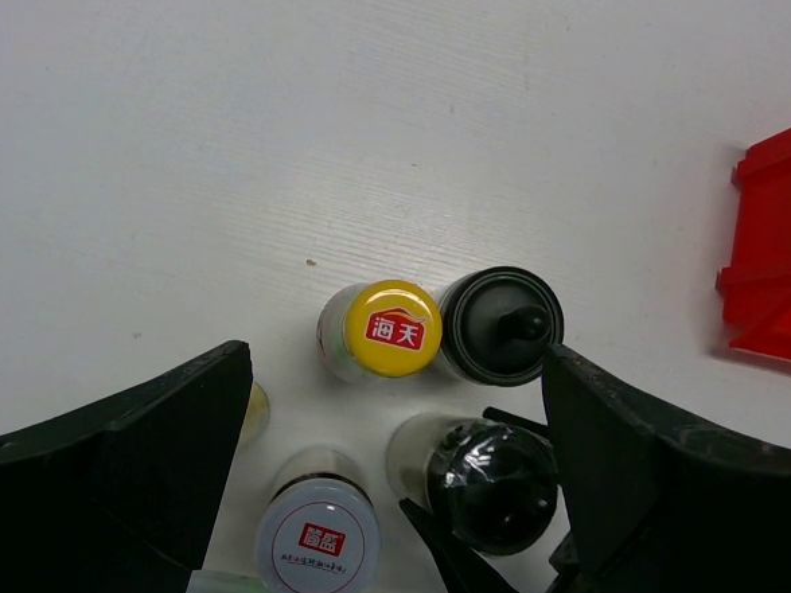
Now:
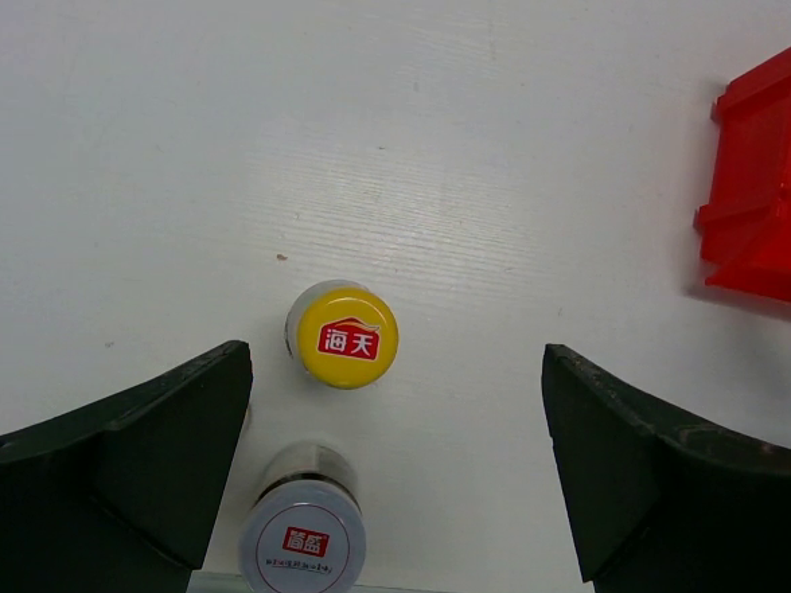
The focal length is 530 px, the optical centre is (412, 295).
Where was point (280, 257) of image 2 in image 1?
[310, 262]
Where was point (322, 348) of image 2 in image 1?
[369, 335]
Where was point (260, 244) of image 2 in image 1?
[291, 248]
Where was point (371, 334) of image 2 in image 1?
[417, 325]
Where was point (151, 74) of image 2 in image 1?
[200, 80]
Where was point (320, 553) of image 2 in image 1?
[335, 552]
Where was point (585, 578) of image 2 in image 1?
on the gripper
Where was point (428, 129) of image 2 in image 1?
[460, 150]
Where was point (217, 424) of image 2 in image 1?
on the gripper
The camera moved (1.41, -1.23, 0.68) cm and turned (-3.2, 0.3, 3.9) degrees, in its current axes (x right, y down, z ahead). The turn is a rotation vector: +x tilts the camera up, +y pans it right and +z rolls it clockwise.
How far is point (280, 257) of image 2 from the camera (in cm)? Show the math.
Match in image 1: (310, 262)
Lens distortion: small
Without the rotation = (310, 262) rotated by (3.2, -0.3, -3.9) degrees = (304, 239)
Parallax in x = 304 - 280 = 24 px
Pixels from centre = 304 - 412 = -108 px
Depth = (focal length * move right - pixels from centre * move ahead) / parallax = (530 * 1.41 - (-108) * 0.68) / 24 = (747.3 - (-73.44)) / 24 = 820.74 / 24 = 34.2 cm
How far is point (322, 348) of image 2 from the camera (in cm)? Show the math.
Match in image 1: (369, 335)
Lens distortion: small
Without the rotation = (369, 335) rotated by (3.2, -0.3, -3.9) degrees = (368, 308)
Parallax in x = 368 - 322 = 46 px
Pixels from centre = 368 - 412 = -44 px
Depth = (focal length * move right - pixels from centre * move ahead) / parallax = (530 * 1.41 - (-44) * 0.68) / 46 = (747.3 - (-29.92)) / 46 = 777.22 / 46 = 16.9 cm
